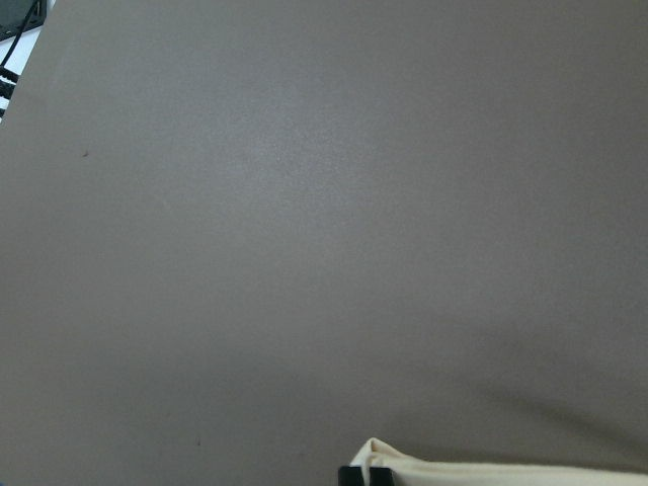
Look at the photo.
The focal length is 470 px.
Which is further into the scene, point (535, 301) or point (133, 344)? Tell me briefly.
Farther: point (133, 344)
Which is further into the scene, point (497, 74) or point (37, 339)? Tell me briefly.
Farther: point (37, 339)
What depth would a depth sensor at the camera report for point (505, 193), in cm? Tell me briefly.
About 20.3 cm from the camera.
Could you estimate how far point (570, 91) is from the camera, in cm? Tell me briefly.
20.4 cm or so.
